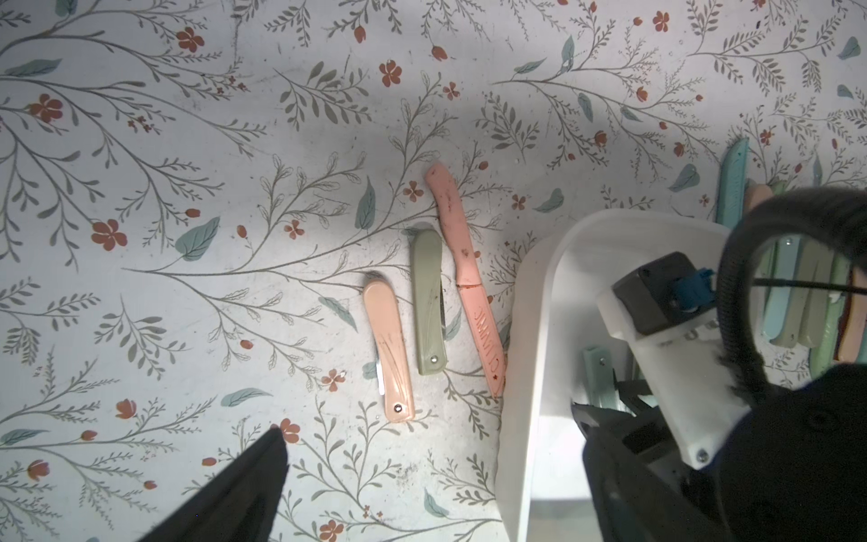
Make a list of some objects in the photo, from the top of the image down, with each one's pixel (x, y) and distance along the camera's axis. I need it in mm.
- teal folding knife: [732, 188], 272 mm
- teal folding knife: [787, 253], 282 mm

